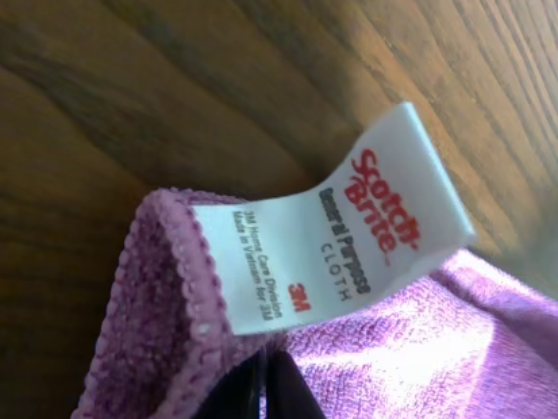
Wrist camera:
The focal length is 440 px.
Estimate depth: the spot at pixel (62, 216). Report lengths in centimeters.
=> About 6 centimeters.
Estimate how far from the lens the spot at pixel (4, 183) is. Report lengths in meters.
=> About 0.06 meters.
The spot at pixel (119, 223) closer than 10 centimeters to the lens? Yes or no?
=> Yes.
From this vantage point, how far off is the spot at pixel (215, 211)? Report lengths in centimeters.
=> About 8 centimeters.
